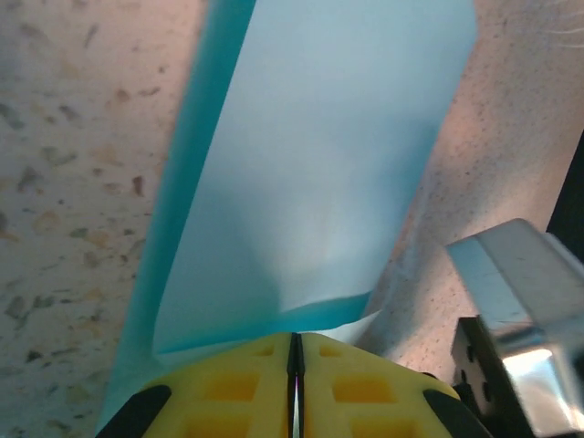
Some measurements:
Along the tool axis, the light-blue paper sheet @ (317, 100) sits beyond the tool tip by 1.8 cm.
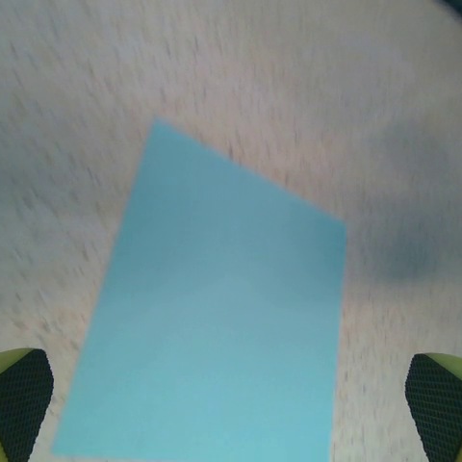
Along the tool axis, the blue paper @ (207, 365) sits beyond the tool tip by 9.5 cm.
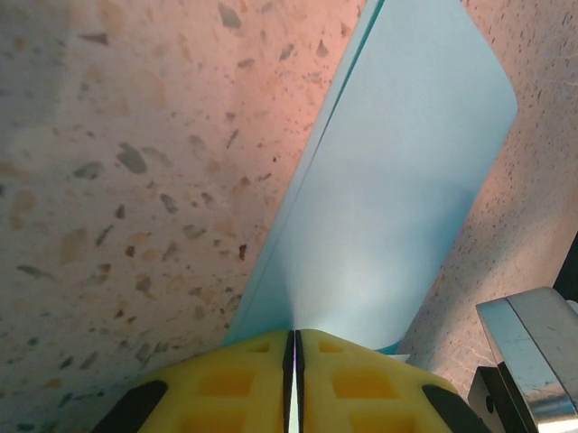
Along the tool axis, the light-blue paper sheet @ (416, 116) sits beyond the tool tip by 3.4 cm.
